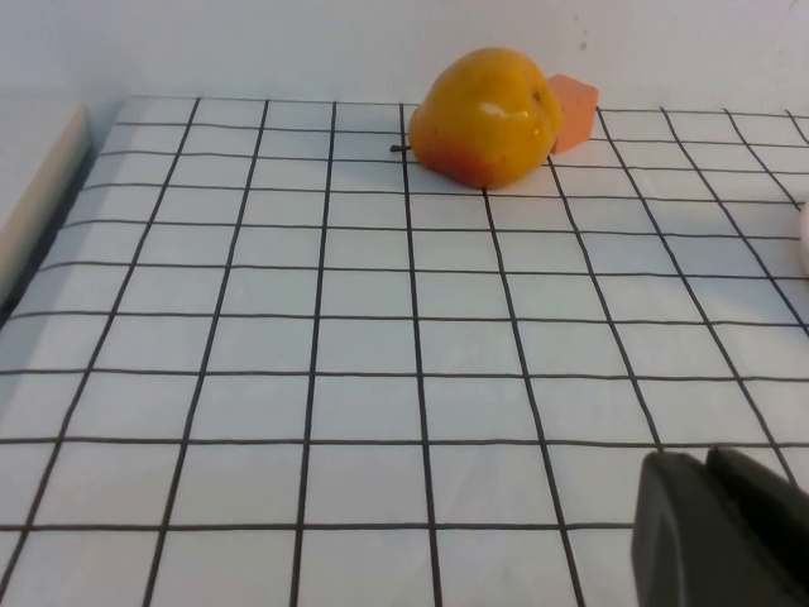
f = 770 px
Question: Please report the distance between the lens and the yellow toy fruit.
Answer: 44.3cm

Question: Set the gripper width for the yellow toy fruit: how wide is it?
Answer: 8.1cm

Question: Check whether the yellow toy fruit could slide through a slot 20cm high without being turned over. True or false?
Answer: true

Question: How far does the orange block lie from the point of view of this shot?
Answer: 51.2cm

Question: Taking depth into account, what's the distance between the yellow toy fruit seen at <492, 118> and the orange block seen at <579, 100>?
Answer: 9.9cm

